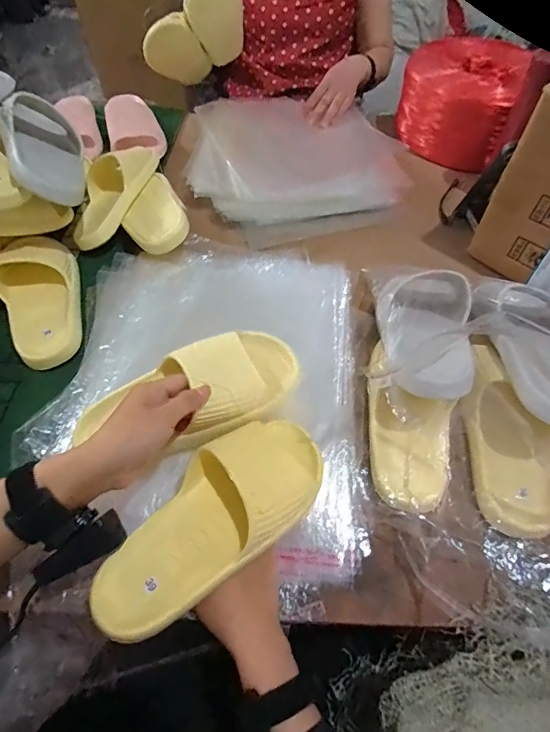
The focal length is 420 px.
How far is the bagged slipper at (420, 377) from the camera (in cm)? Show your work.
Opposite edges: (420, 270), (420, 513)
Physical span parallel to the image plane ≈ 26.8 cm
Span in the image = 513 - 270 = 243 px
Distance = focal length * physical span / span in the image = 420 * 26.8 / 243 = 46.3 cm
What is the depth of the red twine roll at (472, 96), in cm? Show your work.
Opposite edges: (479, 36), (432, 162)
Physical span parallel to the image plane ≈ 26.5 cm
Span in the image = sqrt((479 - 432)^2 + (162 - 36)^2) = 134 px
Distance = focal length * physical span / span in the image = 420 * 26.5 / 134 = 83.1 cm
